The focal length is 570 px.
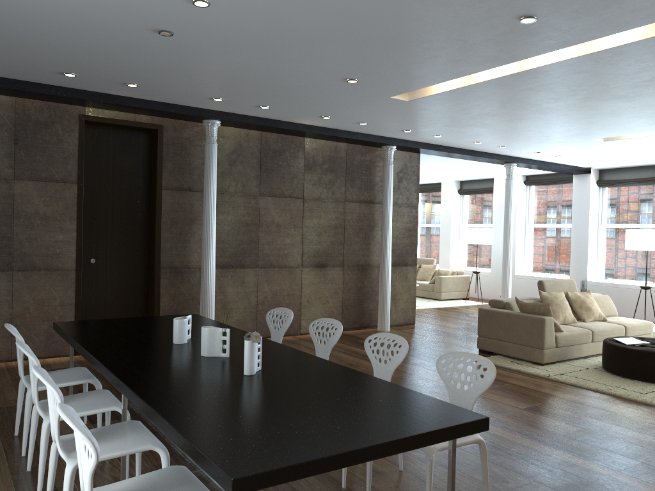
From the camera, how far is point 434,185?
15810 mm

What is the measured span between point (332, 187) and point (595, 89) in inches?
157

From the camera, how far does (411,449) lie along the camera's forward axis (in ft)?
7.15

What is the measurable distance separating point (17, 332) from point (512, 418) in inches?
150

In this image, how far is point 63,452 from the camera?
2.61 m

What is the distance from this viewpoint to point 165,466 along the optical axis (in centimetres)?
276

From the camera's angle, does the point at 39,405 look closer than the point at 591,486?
Yes

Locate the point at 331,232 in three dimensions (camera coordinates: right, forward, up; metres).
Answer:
(0.05, 8.59, 0.20)

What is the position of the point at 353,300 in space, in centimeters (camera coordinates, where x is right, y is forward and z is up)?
(41, 887, -87)

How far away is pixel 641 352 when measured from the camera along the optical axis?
6.01m

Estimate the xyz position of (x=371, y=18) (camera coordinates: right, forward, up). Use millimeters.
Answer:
(307, 3916, 1570)

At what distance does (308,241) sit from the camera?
8.37 meters

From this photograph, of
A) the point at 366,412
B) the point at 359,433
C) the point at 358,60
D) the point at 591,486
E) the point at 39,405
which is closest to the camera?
the point at 359,433

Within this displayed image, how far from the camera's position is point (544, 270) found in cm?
1294

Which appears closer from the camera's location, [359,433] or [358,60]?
[359,433]

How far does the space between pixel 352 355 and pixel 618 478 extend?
3.80 metres

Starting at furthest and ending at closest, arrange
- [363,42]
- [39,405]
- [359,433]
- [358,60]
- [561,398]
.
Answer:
[561,398], [358,60], [363,42], [39,405], [359,433]

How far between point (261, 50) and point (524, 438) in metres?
3.69

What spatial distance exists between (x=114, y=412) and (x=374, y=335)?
229 centimetres

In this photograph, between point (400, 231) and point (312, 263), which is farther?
point (400, 231)

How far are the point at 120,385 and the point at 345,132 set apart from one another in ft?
19.5

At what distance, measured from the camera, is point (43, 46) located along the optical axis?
4.72m

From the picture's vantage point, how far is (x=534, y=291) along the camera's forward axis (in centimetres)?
1277
